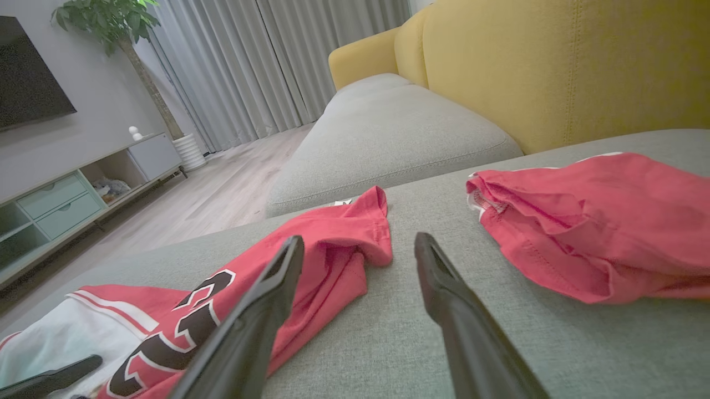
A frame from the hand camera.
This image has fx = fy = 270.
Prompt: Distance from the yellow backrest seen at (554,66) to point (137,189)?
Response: ~2.80 metres.

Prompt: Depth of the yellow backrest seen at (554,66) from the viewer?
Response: ~0.42 metres.

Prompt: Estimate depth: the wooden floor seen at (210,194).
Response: ~2.00 metres.

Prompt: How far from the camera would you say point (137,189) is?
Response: ~2.24 metres.

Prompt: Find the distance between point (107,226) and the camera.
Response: ~2.08 metres.

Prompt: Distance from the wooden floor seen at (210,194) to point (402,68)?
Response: ~1.69 metres.

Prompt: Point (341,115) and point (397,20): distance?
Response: ~2.69 metres.

